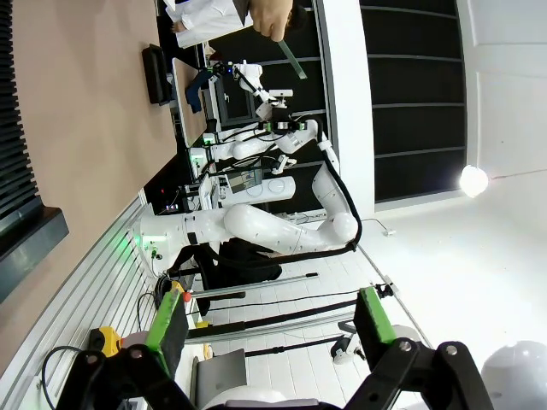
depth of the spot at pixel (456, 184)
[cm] About 573.8 centimeters.
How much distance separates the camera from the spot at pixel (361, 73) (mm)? About 4424 millimeters.
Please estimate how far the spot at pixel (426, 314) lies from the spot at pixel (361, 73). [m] About 3.616 meters.
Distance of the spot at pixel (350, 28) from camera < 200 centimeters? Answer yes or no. No.
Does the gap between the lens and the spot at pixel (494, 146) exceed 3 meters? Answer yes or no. Yes.
